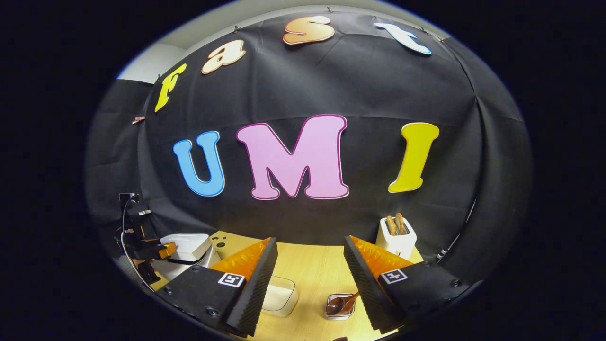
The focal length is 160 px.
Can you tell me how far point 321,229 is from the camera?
61.1 centimetres

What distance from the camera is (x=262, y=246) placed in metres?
0.123

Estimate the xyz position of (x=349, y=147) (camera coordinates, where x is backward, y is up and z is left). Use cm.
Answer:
(-44.2, 9.4, -13.7)

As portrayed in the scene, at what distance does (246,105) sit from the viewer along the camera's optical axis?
0.445 meters

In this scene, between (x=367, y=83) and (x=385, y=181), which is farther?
(x=385, y=181)

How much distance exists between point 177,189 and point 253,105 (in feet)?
1.971

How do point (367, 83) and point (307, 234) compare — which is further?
point (307, 234)

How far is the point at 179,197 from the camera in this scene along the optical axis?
57.7 cm

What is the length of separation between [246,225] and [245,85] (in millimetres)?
697

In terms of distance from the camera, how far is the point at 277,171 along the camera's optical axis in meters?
0.500

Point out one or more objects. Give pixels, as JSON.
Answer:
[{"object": "wooden spoon", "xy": [342, 303]}]

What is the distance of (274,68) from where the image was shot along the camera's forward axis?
39.1cm

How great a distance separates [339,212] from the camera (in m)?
0.557

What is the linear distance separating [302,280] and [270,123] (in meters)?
0.651

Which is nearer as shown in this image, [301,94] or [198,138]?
[301,94]

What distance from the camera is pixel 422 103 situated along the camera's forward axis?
327 mm

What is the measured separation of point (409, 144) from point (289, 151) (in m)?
0.398

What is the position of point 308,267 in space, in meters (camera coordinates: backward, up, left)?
(-0.516, -0.440, -0.019)
